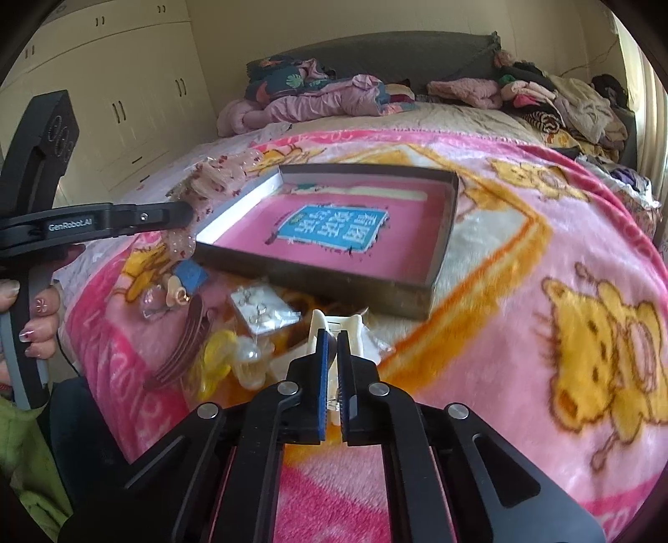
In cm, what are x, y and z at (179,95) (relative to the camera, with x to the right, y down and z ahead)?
(-158.0, -186.3, 181.9)

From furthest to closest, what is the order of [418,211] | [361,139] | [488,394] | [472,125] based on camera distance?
1. [472,125]
2. [361,139]
3. [418,211]
4. [488,394]

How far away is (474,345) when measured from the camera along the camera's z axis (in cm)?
15.9

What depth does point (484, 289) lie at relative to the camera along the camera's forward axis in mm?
191

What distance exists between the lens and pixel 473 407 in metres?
0.130

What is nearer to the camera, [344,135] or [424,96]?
[344,135]

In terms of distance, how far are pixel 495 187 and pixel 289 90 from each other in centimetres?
135.7

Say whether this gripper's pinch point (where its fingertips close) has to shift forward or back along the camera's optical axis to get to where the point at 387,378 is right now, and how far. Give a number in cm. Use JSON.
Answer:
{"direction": "forward", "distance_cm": 3.4}

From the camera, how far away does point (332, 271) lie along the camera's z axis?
0.633 ft

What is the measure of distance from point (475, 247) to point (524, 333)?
0.363ft

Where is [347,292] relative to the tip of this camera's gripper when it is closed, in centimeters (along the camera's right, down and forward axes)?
(1.2, -2.3, 7.3)

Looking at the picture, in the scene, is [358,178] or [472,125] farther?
[472,125]

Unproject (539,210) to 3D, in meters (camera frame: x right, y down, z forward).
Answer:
(0.296, -0.091, 0.268)

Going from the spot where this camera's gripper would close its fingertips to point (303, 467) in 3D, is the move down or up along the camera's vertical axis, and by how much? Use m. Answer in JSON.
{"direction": "down", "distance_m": 0.085}

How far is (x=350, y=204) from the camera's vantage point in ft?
1.126

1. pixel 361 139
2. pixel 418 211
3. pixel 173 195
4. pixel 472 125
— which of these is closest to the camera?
pixel 173 195

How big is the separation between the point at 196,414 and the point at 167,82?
2.989 meters

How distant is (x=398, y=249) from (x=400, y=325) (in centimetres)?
9.2

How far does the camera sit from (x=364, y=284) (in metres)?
0.187

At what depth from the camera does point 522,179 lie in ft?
1.150

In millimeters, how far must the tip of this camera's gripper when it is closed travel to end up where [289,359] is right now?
47

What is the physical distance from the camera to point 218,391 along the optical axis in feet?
0.576

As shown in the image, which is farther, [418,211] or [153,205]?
[418,211]

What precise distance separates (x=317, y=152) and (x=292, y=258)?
41.9cm

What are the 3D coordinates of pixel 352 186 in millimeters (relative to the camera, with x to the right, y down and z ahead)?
(32, -136, 379)

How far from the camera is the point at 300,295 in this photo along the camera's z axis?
233 mm

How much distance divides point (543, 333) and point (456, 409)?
151mm
